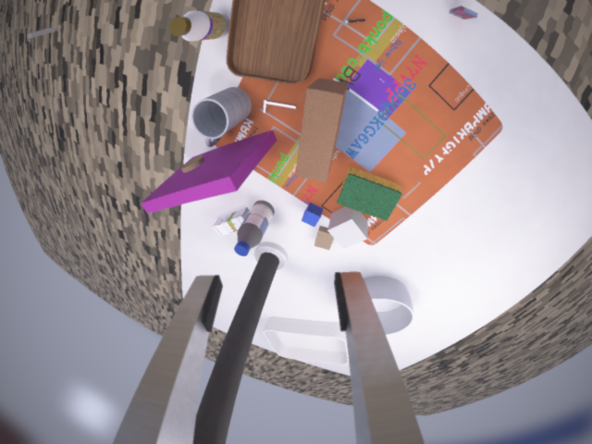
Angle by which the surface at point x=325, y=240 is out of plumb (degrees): 90°
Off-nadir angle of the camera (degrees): 42°
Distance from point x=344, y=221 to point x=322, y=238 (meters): 0.103 meters
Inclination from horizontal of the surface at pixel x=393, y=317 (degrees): 78°
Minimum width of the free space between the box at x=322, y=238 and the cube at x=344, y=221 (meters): 0.018 meters
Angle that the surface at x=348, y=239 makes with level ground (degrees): 0°
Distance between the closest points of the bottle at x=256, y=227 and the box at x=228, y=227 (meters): 0.009 meters
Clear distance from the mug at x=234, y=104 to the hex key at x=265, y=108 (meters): 0.025 meters
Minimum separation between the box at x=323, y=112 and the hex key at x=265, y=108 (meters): 0.032 meters
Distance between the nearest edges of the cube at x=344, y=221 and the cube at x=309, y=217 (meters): 0.021 meters
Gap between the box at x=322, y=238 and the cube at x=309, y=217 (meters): 0.020 meters
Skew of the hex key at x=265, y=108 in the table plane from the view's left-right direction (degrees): 8°
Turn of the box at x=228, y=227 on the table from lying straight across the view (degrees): 30°
